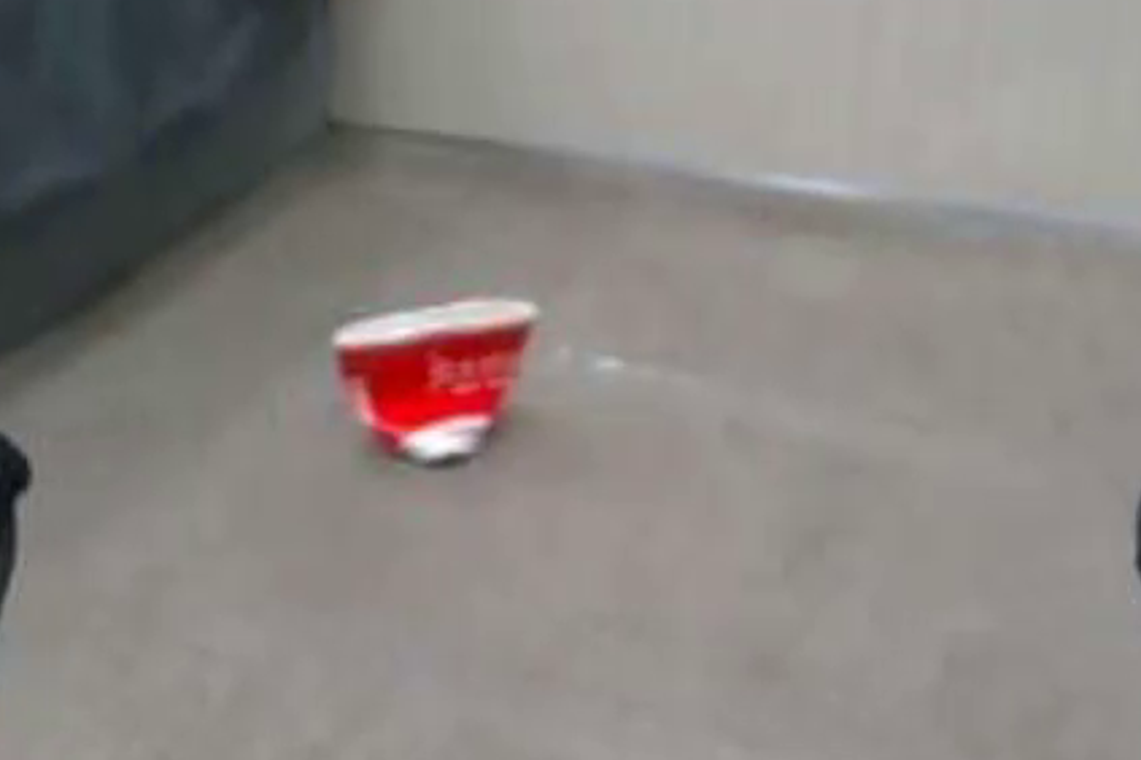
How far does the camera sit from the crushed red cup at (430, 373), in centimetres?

101.3 centimetres

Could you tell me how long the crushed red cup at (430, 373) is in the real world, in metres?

0.133 metres

